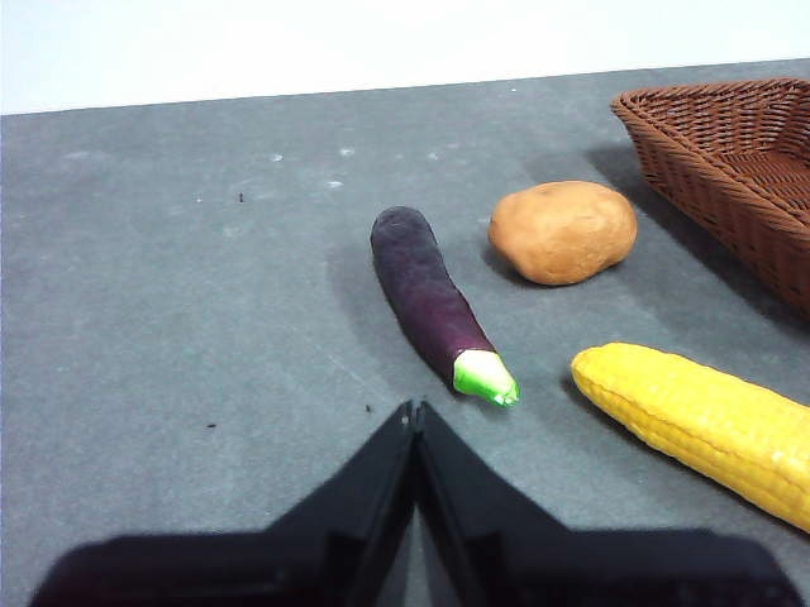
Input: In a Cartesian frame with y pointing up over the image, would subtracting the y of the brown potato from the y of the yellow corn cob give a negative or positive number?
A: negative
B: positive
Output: A: negative
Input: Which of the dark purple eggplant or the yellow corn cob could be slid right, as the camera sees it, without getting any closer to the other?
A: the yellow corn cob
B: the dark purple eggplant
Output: A: the yellow corn cob
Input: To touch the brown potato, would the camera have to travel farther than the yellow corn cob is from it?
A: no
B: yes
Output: B: yes
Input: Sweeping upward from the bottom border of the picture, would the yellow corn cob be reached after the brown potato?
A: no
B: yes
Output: A: no
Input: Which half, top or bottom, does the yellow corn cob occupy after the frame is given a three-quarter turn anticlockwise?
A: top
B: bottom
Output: B: bottom
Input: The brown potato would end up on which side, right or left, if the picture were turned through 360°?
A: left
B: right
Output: B: right
